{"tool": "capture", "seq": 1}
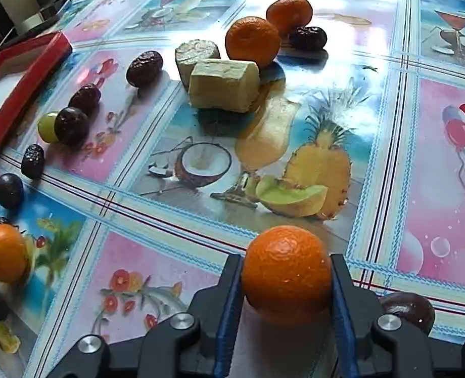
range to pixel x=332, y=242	130 mm
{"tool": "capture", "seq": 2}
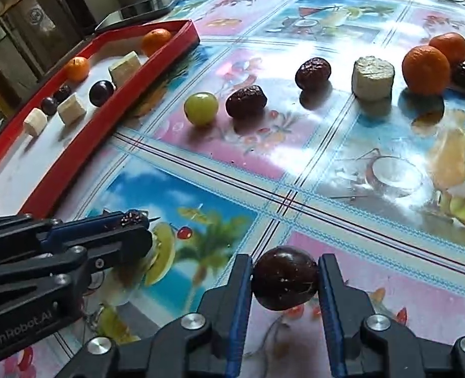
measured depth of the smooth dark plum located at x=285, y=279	109 mm
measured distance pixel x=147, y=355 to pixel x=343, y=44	270 mm
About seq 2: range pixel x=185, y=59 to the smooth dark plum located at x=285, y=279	272 mm
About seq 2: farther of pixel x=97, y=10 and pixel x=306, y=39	pixel x=97, y=10
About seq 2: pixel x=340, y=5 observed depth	294 mm
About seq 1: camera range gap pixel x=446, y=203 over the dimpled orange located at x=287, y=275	26 mm
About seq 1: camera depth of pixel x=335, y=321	91 mm
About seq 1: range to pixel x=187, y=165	173 mm
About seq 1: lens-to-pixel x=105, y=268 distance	156 mm
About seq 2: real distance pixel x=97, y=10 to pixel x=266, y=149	1997 mm
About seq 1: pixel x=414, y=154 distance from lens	139 mm
